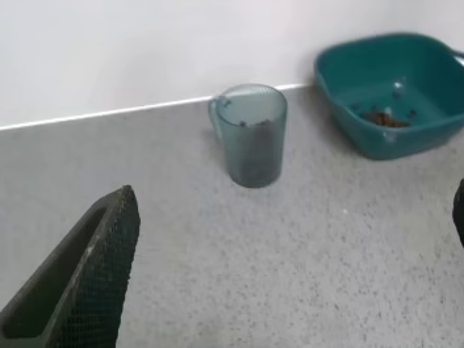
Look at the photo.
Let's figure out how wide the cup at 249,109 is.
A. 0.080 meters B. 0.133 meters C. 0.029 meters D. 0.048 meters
A. 0.080 meters
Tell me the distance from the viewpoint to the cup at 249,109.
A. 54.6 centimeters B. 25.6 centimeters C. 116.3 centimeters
A. 54.6 centimeters
